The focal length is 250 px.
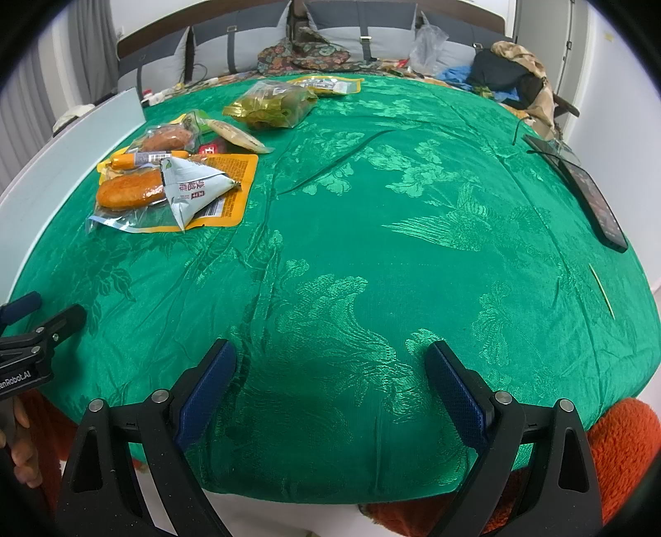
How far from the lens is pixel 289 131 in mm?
250

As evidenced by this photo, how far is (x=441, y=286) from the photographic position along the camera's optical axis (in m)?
0.134

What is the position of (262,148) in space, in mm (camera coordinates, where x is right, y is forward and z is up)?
(-61, 216, 118)

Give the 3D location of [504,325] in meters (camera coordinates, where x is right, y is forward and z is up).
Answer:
(0.101, 0.118, -0.030)

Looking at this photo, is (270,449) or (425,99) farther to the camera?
(425,99)

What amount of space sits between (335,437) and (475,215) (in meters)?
0.176

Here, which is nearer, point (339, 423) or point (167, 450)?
point (167, 450)

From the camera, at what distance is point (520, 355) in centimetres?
10.7

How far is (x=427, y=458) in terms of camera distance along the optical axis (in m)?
0.083

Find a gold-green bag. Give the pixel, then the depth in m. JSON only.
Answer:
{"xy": [273, 105], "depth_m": 0.210}

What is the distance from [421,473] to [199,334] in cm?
12.6

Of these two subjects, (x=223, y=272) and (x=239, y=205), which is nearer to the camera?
(x=223, y=272)

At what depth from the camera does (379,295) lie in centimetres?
13.2

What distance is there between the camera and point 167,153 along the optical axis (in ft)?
0.671

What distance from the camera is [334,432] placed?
0.305 feet

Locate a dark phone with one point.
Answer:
[595, 203]

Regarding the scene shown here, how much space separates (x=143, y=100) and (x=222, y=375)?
135.4 cm

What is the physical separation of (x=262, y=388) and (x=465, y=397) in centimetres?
8.4

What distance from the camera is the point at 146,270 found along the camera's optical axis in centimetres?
14.2
